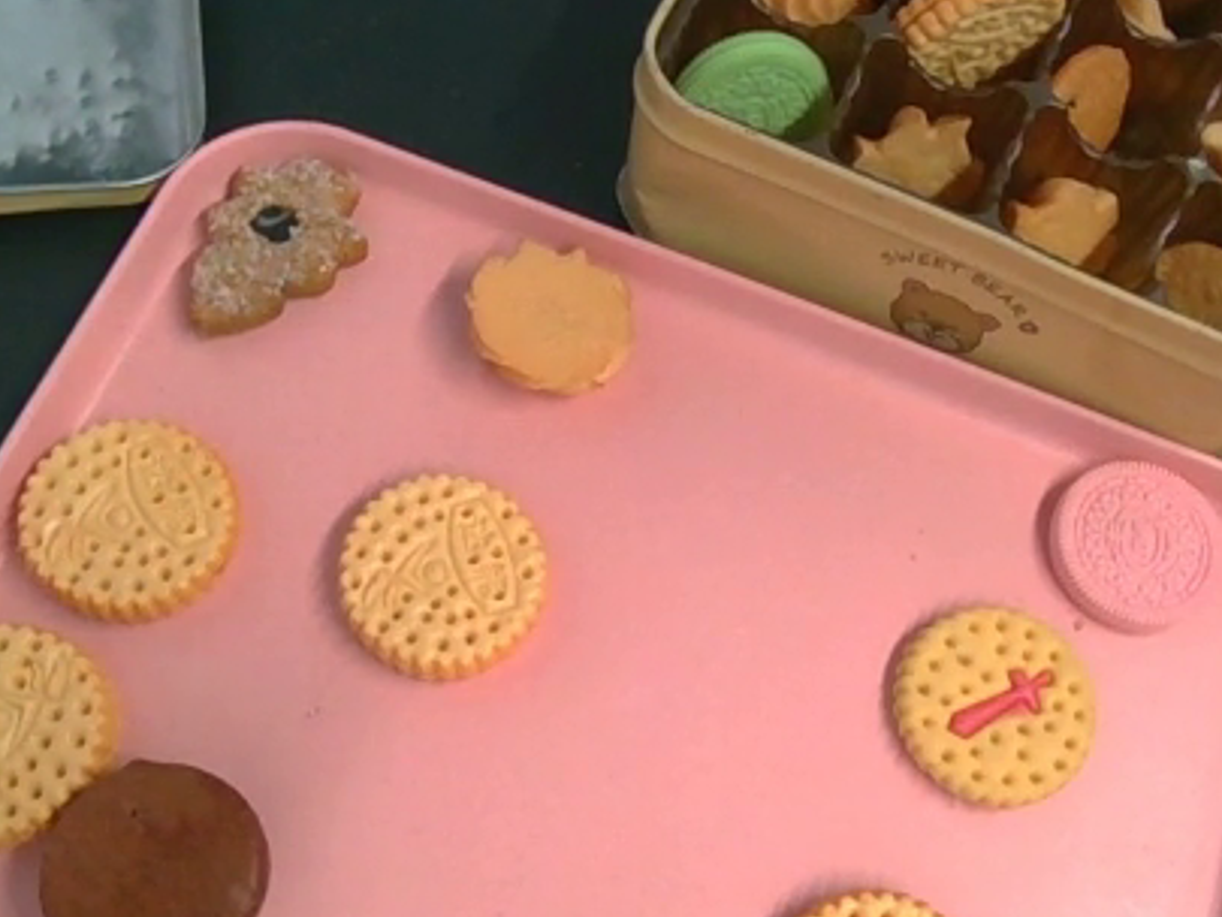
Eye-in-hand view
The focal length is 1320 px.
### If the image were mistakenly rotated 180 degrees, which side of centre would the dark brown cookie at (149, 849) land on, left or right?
right

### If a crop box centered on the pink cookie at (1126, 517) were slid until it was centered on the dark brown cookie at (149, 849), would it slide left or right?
left

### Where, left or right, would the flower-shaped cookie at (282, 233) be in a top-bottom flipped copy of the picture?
left

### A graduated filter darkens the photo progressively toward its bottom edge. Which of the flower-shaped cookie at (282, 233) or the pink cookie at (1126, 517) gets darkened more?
the pink cookie

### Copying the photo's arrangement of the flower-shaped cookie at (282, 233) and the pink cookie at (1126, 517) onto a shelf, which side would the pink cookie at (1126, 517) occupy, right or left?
right

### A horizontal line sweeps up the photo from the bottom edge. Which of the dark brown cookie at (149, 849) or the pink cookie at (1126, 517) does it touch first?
the dark brown cookie

